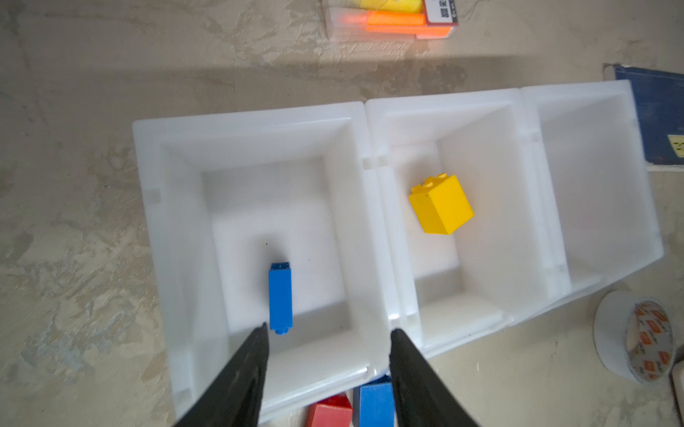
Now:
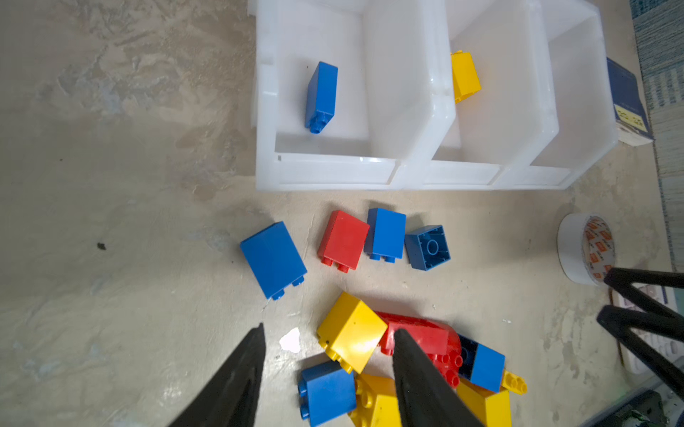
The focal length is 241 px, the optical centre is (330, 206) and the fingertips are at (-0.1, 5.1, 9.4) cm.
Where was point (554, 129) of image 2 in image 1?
[566, 290]
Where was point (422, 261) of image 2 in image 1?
out of view
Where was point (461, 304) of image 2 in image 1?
out of view
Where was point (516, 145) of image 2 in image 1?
[521, 297]
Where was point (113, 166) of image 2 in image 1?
[85, 423]
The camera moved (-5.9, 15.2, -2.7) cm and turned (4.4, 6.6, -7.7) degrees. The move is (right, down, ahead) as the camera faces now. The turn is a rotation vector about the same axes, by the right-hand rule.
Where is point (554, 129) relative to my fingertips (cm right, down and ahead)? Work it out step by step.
In image 1: (566, 290)
Lens distortion: small
Without the rotation = (566, 290) rotated by (-4.4, -6.6, 7.7) degrees = (510, 330)
Shift in y = 330 − 129 = 201 px
Pixels from centre = 330 − 206 = 124 px
Depth = (focal length × move down − pixels from centre × move ahead) / shift = (241 × 15.2 − 124 × (-2.7)) / 201 = (3663.2 − (-334.8)) / 201 = 3998 / 201 = 19.9 cm
Right of the camera ≈ 18.7 cm
Down from the camera ≈ -6.0 cm
From the fingertips = (right, down, depth) − fingertips = (18.7, -6.0, 19.9) − (-0.1, 5.1, 9.4) = (18.8, -11.1, 10.5) cm
If I closed now, would that point be between the fingertips? no
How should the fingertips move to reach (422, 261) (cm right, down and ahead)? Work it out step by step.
In image 1: out of view, so can't triangulate
Depth ≈ 21.7 cm
Right of the camera ≈ 8.3 cm
Down from the camera ≈ 4.7 cm
From the fingertips = (right, down, depth) − fingertips = (8.3, 4.7, 21.7) − (-0.1, 5.1, 9.4) = (8.4, -0.4, 12.3) cm
If I closed now, would that point be between the fingertips? no
